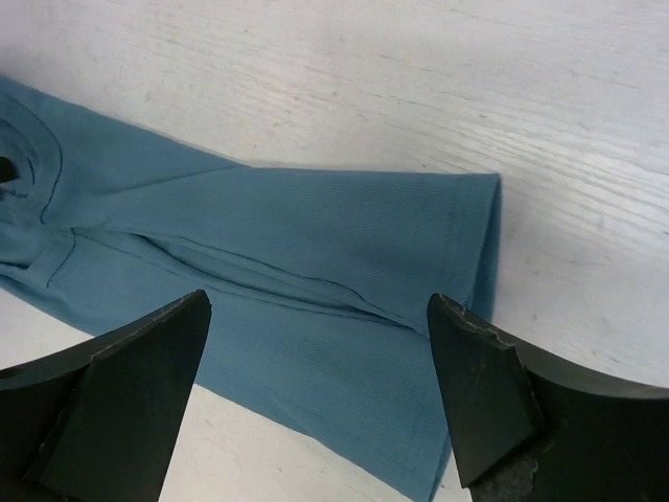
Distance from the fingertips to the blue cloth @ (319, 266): 10 cm.
